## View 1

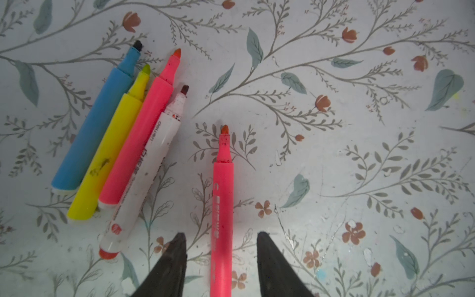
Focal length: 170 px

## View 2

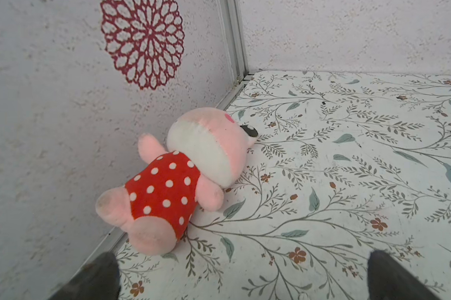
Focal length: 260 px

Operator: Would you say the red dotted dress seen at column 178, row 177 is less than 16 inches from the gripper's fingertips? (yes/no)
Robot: Yes
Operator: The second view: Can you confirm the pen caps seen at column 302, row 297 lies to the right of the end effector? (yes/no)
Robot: Yes
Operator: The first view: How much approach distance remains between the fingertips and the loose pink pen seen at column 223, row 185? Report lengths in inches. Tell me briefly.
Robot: The loose pink pen seen at column 223, row 185: 1.2 inches.
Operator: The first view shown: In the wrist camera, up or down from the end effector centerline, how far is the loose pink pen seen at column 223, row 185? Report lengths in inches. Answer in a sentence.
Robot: The loose pink pen seen at column 223, row 185 is 0.5 inches up.
